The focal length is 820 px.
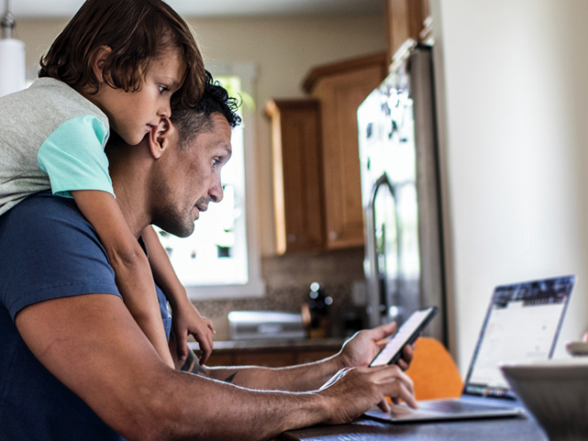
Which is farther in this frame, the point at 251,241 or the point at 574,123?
the point at 251,241

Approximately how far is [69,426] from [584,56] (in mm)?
2258

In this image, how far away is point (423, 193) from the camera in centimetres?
284

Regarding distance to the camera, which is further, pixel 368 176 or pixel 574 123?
pixel 368 176

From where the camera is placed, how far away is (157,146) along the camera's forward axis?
1362mm

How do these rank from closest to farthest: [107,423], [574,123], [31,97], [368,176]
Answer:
[107,423], [31,97], [574,123], [368,176]

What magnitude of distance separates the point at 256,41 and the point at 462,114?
3.13m

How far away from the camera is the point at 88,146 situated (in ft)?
3.71

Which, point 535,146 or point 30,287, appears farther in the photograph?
point 535,146

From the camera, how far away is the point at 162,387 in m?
0.96

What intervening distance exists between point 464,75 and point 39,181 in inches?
76.0

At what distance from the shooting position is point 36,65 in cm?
540

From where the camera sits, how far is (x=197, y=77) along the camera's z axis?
1.42 metres

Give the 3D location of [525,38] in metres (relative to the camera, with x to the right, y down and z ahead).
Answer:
(0.78, -0.62, 2.80)

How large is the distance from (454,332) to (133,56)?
1788 millimetres

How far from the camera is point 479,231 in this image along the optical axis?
9.02ft

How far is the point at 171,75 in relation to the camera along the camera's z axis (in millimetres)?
1371

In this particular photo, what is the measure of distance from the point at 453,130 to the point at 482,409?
162 cm

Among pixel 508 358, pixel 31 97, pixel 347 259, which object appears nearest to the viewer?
pixel 31 97

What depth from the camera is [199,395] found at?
0.99m

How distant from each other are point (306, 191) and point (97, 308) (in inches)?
170

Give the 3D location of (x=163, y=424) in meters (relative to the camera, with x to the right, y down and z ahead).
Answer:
(-0.15, 0.24, 0.96)

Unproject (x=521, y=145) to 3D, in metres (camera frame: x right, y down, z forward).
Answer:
(0.76, -0.25, 2.77)
